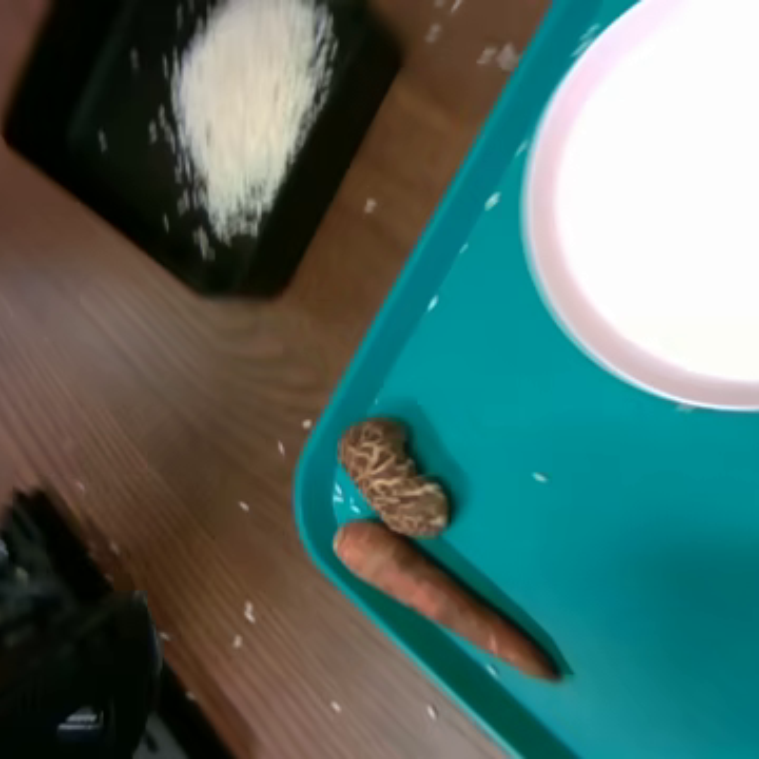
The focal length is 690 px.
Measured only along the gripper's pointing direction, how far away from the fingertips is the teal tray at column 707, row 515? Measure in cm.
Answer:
Approx. 16.5 cm.
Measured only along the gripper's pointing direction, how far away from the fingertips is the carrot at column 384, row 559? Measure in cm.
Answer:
Approx. 18.9 cm.
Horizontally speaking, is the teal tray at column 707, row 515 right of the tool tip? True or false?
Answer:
True
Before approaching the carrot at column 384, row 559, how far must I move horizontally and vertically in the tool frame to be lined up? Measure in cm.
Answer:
The in-plane displacement from the gripper axis to the carrot at column 384, row 559 amounts to 4.6 cm left and 14.4 cm down.
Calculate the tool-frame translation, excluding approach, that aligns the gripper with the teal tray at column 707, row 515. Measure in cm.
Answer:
Move the gripper 9.5 cm right and 10.1 cm down.
